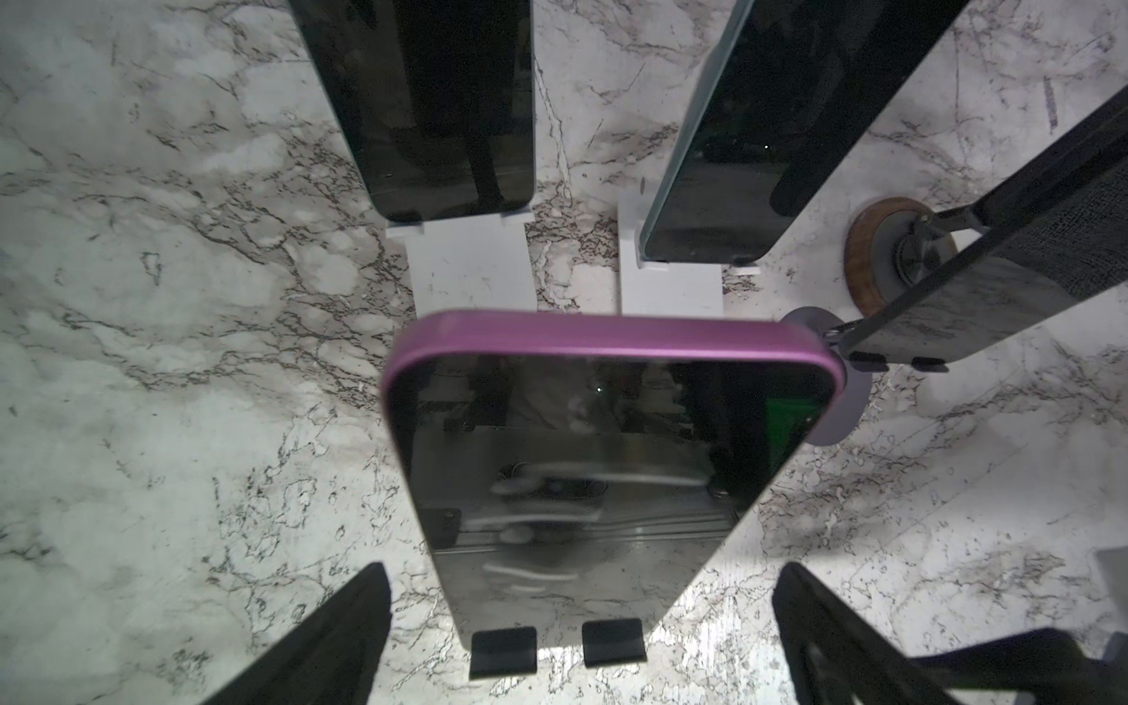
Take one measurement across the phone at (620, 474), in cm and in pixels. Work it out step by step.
True size ≈ 6.6 cm
Edge pixels: (406, 481), (779, 469)
Apparent size = sqrt((779 - 406)^2 + (481 - 469)^2) = 373 px
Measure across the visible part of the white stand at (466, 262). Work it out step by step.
True size ≈ 6.5 cm
Edge pixels: (408, 266), (529, 259)
Apparent size = sqrt((529 - 408)^2 + (266 - 259)^2) = 121 px
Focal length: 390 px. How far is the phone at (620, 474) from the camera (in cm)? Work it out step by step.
Distance = focal length * true size / apparent size = 390 * 6.6 / 373 = 6.9 cm
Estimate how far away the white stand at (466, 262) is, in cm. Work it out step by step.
Distance = focal length * true size / apparent size = 390 * 6.5 / 121 = 21.0 cm
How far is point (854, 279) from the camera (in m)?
0.27
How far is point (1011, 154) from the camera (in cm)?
30.4
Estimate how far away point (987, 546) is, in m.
0.28
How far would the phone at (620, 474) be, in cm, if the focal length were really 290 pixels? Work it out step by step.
Distance = focal length * true size / apparent size = 290 * 6.6 / 373 = 5.1 cm
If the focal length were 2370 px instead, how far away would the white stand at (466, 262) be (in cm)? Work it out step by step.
Distance = focal length * true size / apparent size = 2370 * 6.5 / 121 = 127.3 cm
